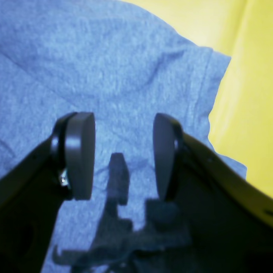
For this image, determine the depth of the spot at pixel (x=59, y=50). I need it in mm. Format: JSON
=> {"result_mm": 198}
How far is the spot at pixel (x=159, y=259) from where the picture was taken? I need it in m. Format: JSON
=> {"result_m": 0.189}
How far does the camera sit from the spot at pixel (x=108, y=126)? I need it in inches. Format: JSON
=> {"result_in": 8.3}
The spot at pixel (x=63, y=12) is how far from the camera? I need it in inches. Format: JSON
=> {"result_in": 8.0}
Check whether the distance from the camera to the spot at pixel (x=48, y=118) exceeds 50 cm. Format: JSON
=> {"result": false}
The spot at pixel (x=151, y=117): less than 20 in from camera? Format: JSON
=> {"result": true}
